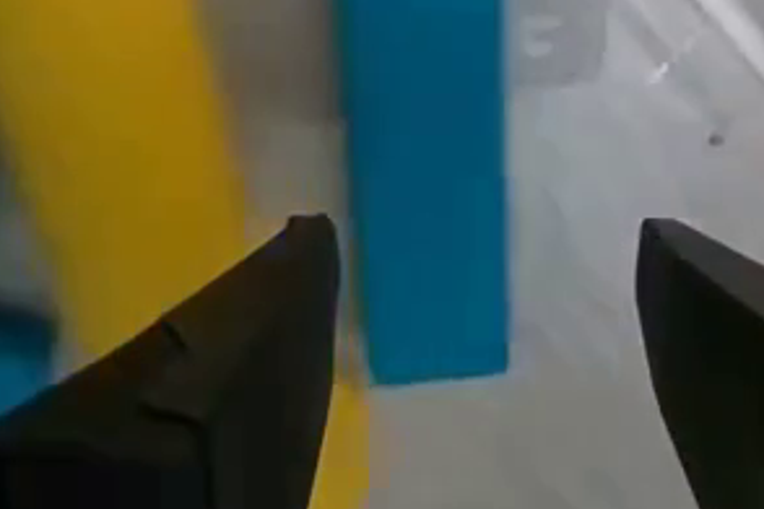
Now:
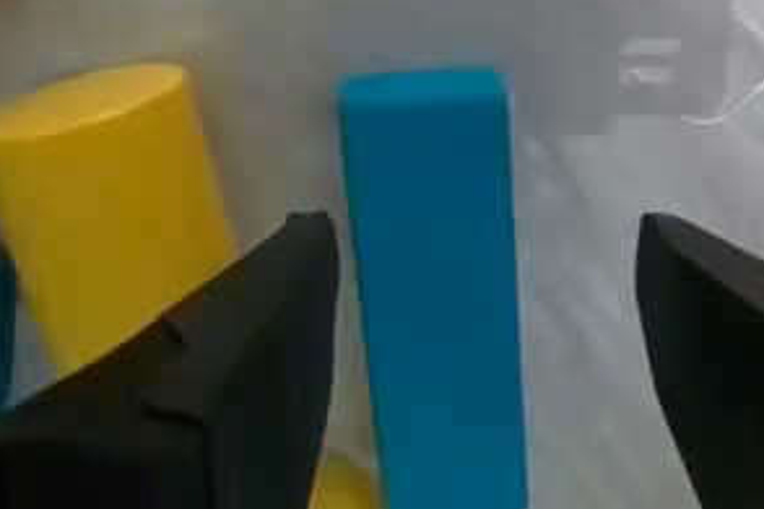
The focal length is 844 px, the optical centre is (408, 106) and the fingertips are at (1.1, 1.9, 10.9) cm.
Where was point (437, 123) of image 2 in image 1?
out of view
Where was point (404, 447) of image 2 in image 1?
[391, 313]
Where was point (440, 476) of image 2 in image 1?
[425, 341]
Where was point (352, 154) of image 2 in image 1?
out of view
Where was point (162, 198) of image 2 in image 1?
[150, 29]
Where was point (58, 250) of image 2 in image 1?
[37, 82]
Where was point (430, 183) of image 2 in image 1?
[425, 32]
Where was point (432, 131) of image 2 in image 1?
out of view
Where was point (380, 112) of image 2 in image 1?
out of view
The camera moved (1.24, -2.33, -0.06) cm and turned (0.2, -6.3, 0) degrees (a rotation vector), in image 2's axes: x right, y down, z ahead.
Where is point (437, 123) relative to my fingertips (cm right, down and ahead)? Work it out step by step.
Same point in image 1: out of view, so can't triangulate
Depth by eye: about 12.9 cm
Right of the camera = (x - centre x) * depth / focal length = (437 - 408) * 12.9 / 844 = 0.4 cm
Down from the camera = (y - centre y) * depth / focal length = (123 - 106) * 12.9 / 844 = 0.3 cm
From the fingertips = (right, down, depth) - fingertips = (0.4, 0.3, 12.9) - (1.1, 1.9, 10.9) = (-0.7, -1.6, 2.0) cm
Between the fingers? no
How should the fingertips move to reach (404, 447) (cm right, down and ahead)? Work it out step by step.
Same point in image 1: (391, 313)
Lens distortion: small
Without the rotation = (391, 313) rotated by (-0.2, 6.3, 0) degrees = (484, 317)
Parallax in y = 317 - 447 = -130 px
Pixels from centre = 317 - 106 = 211 px
Depth = (focal length * move down - pixels from centre * move ahead) / parallax = (844 * (-2.33) - 211 * (-0.06)) / (-130) = (-1966.52 - (-12.66)) / (-130) = -1953.86 / (-130) = 15.0 cm
Right of the camera = (x - centre x) * depth / focal length = (404 - 408) * 15.0 / 844 = -0.1 cm
Down from the camera = (y - centre y) * depth / focal length = (447 - 106) * 15.0 / 844 = 6.1 cm
From the fingertips = (right, down, depth) - fingertips = (-0.1, 6.1, 15.0) - (1.1, 1.9, 10.9) = (-1.2, 4.2, 4.1) cm
Between the fingers? no
